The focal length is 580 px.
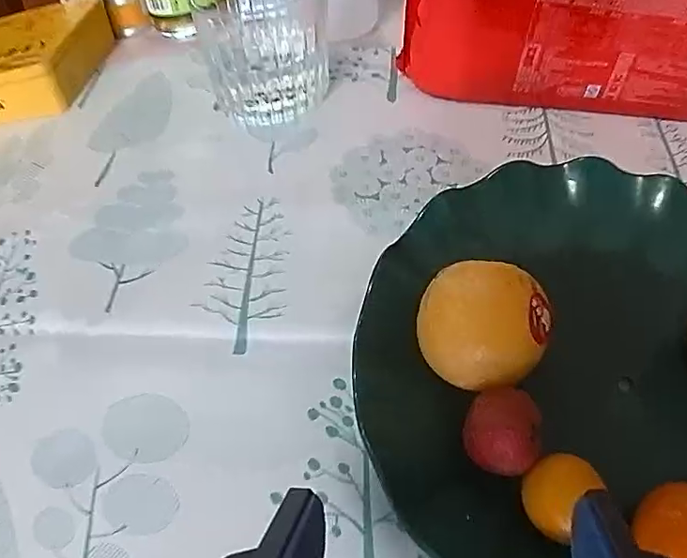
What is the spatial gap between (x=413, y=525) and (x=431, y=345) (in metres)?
0.069

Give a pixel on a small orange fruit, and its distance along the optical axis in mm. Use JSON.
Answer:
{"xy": [551, 497], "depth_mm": 187}

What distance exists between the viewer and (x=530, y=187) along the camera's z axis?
283 mm

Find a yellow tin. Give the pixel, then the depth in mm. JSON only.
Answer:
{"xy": [7, 66], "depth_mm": 366}

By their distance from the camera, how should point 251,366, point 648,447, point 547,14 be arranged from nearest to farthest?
1. point 648,447
2. point 251,366
3. point 547,14

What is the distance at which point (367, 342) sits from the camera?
0.235m

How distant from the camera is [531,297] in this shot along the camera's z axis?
0.701ft

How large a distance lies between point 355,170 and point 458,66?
0.300ft

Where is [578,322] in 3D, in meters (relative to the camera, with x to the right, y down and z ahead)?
(0.109, 0.019, 0.254)

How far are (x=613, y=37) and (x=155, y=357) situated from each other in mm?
303

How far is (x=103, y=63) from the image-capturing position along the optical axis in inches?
16.91

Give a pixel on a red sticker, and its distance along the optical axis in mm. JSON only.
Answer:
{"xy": [540, 317], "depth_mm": 213}

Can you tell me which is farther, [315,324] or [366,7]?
[366,7]

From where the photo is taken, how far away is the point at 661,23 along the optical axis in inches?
10.87

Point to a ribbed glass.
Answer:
(266, 42)

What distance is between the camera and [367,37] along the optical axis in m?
0.413

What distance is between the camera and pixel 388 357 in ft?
0.767

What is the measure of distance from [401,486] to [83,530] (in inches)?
5.70

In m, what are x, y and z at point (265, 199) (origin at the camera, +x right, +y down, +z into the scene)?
(-0.044, -0.045, 0.321)

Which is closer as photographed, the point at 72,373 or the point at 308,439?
the point at 308,439

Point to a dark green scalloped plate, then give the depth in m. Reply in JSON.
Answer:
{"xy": [631, 211], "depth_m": 0.279}

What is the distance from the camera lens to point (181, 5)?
0.409 metres
